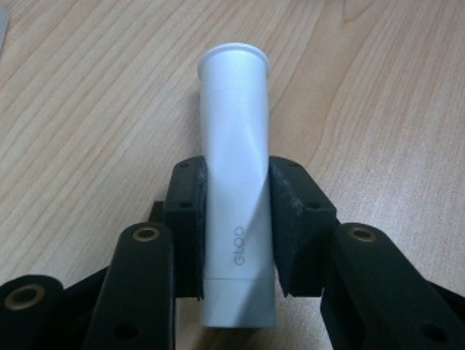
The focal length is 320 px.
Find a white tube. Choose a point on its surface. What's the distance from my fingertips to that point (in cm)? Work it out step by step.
Where the fingertips would meet: pixel (235, 192), depth ≈ 11.2 cm
White tube: pixel (236, 180), depth ≈ 8.3 cm
Ahead = object depth − fingertip depth = 8.3 − 11.2 = -2.9 cm
Right of the fingertips ≈ -0.2 cm
Down from the fingertips ≈ -0.5 cm
Straight-line distance = √(ahead² + right² + down²) = √((-2.9)² + (-0.2)² + (-0.5)²) = 2.9 cm
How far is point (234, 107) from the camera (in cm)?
8.8
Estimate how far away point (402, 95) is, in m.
0.129
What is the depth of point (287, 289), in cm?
7.7
